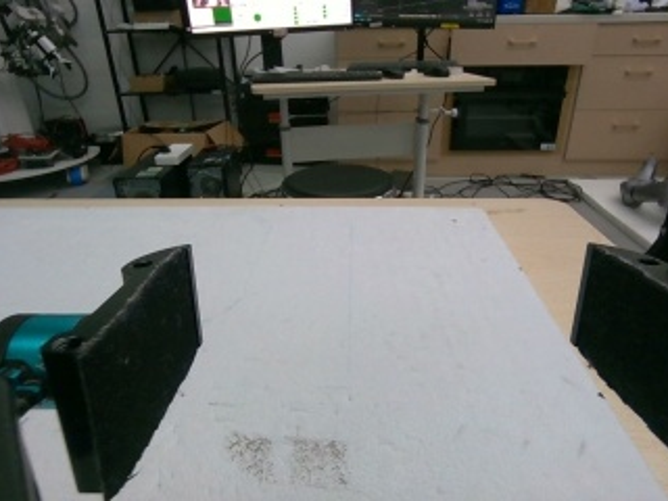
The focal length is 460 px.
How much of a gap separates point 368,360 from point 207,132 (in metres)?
2.559

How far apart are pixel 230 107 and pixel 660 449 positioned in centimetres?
305.6

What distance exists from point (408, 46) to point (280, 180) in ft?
3.392

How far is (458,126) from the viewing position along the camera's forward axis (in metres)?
2.633

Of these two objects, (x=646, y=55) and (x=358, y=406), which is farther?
(x=646, y=55)

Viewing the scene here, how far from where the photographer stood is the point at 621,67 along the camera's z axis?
2351 millimetres

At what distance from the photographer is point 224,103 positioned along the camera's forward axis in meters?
2.943

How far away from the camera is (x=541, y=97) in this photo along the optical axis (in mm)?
2503

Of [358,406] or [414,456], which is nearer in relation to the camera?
[414,456]

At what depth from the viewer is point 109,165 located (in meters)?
3.036

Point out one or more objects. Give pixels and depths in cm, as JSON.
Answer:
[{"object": "speckled mat", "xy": [345, 314], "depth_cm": 28.0}]

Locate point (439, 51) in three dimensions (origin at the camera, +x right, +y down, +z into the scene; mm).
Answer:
(549, -1039, 2350)

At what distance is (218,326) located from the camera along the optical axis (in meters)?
0.271

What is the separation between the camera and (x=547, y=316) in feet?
0.895

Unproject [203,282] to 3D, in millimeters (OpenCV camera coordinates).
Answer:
(-91, 23, 317)

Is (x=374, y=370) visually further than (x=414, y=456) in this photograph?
Yes

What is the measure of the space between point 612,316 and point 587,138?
2.868m

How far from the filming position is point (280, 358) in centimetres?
24.4
